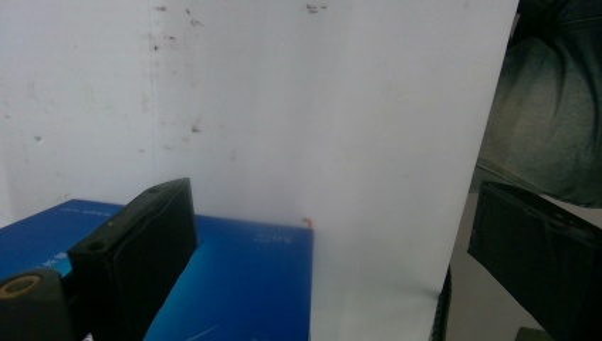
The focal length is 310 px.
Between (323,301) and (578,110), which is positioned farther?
(578,110)

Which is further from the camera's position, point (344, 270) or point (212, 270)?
point (344, 270)

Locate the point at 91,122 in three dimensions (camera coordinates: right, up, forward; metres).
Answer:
(-0.196, 0.045, 0.285)

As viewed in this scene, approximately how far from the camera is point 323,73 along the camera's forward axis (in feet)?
0.866

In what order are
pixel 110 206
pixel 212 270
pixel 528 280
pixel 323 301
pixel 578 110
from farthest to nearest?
pixel 578 110
pixel 323 301
pixel 110 206
pixel 212 270
pixel 528 280

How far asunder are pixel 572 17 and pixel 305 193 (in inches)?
15.44

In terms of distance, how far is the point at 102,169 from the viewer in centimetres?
29.7

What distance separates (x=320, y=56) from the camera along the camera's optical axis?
0.260 m

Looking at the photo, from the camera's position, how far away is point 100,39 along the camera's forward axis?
26.5 cm

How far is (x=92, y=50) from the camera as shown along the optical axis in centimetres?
26.8

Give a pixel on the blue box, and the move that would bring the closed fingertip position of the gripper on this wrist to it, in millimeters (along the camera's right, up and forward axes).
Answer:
[242,283], offset (-50, -70, 98)

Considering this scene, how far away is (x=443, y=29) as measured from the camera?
0.823 ft

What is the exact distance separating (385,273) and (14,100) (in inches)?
15.36

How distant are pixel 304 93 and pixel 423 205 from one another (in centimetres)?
15.3

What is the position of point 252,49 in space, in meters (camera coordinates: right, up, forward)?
(-0.042, 0.104, 0.261)

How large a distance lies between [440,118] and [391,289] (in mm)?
177

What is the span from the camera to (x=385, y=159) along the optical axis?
28.1 centimetres

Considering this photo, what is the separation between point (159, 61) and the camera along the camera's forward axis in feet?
0.878
